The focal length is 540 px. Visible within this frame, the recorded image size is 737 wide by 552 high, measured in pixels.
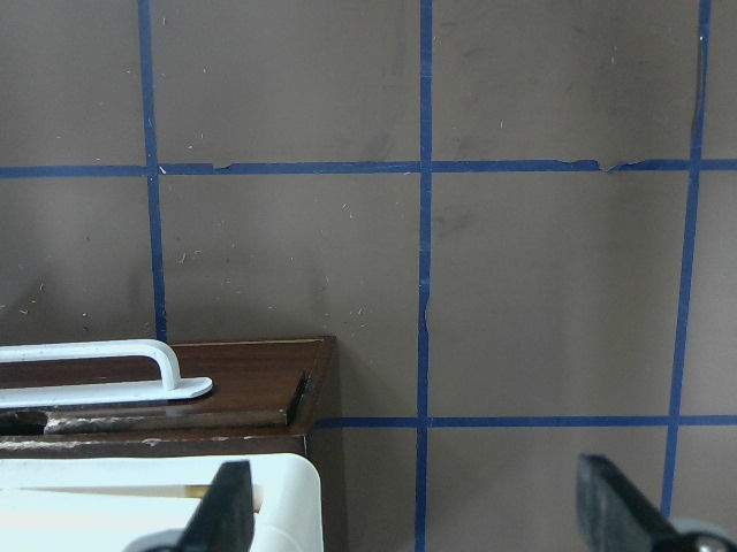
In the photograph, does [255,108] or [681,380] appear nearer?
[255,108]

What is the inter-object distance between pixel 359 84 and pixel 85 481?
0.361 metres

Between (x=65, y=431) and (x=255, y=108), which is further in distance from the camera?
(x=255, y=108)

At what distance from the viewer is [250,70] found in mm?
465

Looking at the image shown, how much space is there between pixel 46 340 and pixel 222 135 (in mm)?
257

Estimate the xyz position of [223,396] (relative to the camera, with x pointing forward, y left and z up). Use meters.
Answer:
(0.339, 0.093, -0.075)

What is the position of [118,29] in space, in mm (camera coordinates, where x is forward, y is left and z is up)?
(461, 218, 215)

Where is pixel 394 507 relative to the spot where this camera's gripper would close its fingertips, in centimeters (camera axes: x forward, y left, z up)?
(36.1, -1.2, -16.7)

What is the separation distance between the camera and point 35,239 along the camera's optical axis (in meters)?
0.488

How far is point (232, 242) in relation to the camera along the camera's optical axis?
1.596 ft

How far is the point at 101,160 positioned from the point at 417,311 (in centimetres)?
31.5

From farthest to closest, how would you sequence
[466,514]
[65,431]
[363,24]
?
[466,514] → [363,24] → [65,431]

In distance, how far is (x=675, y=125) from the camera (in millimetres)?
467

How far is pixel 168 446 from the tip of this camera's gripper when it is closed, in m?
0.180

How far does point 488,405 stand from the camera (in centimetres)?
50.6

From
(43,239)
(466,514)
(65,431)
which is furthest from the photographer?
(466,514)

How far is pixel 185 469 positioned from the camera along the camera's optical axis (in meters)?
0.274

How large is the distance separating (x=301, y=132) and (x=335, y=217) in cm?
8.0

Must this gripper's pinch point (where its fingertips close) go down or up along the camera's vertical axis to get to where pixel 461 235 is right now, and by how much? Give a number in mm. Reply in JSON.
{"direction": "up", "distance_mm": 96}

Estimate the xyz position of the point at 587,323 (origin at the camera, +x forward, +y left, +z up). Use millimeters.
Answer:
(494, -201, -42)

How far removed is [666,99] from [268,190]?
1.171 ft

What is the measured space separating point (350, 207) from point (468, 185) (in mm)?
107

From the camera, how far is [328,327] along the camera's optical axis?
0.497 m

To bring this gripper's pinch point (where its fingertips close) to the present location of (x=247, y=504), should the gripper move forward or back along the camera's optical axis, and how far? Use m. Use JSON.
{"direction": "back", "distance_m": 0.019}

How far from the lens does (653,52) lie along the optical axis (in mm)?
458

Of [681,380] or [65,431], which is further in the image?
[681,380]

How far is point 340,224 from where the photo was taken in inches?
19.02
